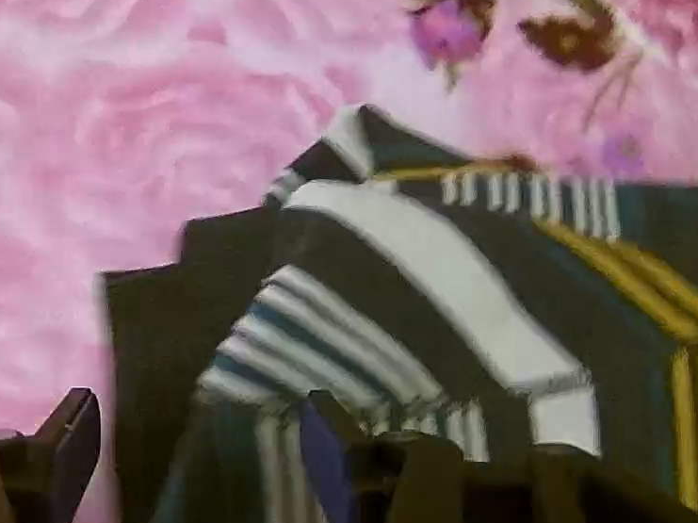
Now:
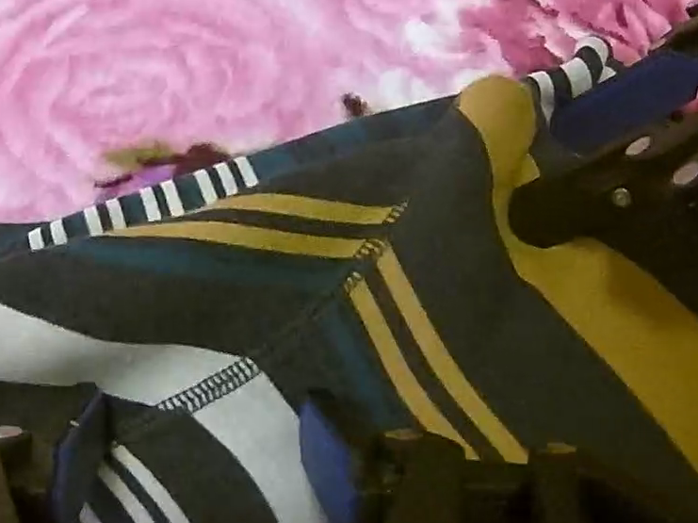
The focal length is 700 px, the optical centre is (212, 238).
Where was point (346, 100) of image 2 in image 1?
out of view
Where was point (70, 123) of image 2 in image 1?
out of view
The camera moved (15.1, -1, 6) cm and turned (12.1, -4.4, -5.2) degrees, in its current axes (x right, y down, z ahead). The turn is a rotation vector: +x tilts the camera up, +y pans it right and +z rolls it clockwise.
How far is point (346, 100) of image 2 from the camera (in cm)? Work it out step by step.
In image 1: out of view, so can't triangulate
Estimated depth ≈ 24.7 cm
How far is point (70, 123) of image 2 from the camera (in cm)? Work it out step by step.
In image 1: out of view, so can't triangulate
Estimated depth ≈ 24.1 cm
